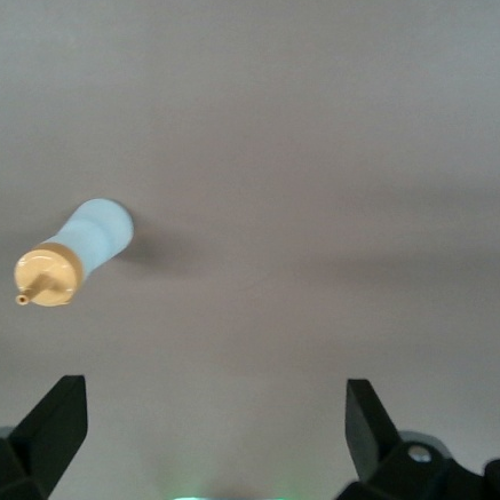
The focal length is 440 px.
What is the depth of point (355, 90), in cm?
47.8
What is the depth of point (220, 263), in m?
0.539
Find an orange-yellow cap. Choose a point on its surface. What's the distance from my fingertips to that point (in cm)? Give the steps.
Where the fingertips would meet: pixel (219, 388), depth ≈ 16.4 cm
Orange-yellow cap: pixel (48, 274), depth ≈ 37.3 cm
Ahead = object depth − fingertip depth = 37.3 − 16.4 = 20.9 cm
Right of the fingertips ≈ -15.8 cm
Down from the fingertips ≈ -2.0 cm
Total distance = √(ahead² + right² + down²) = √(20.9² + (-15.8)² + (-2.0)²) = 26.3 cm
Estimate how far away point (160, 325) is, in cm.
56.4
